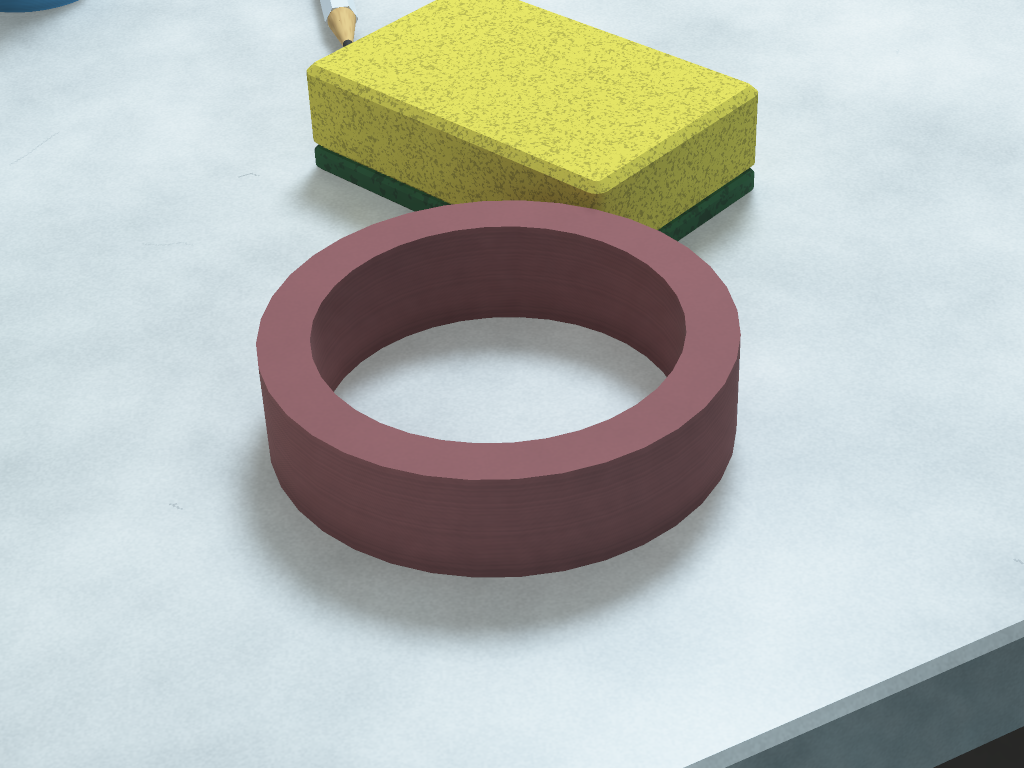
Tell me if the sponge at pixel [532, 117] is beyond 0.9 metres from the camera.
No.
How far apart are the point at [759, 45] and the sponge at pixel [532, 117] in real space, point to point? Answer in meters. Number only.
0.113
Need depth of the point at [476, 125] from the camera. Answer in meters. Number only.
0.461
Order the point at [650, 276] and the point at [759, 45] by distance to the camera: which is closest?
point at [650, 276]
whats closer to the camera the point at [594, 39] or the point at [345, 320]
point at [345, 320]
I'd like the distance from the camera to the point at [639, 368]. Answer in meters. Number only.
0.432
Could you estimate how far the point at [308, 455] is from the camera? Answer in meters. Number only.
0.383
